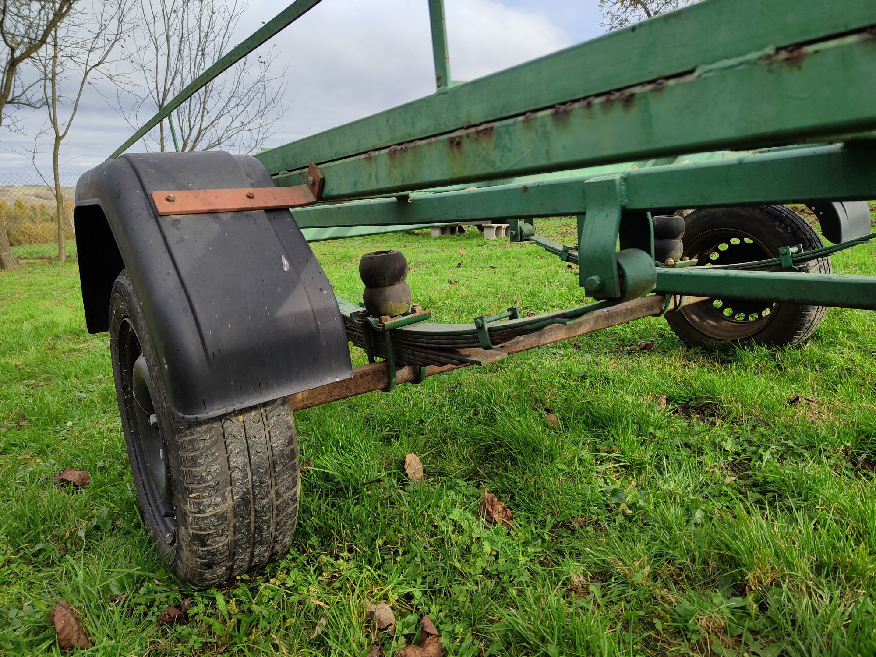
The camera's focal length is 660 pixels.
Find the true width of the black plastic mudguard at (209, 283). In mm, please. -> 255mm
Checking: how far is the black plastic mudguard at (209, 283) from my camera right now, in mm? -> 878mm
What's the depth to the trailer wheel at (201, 465), in mm? -> 898mm
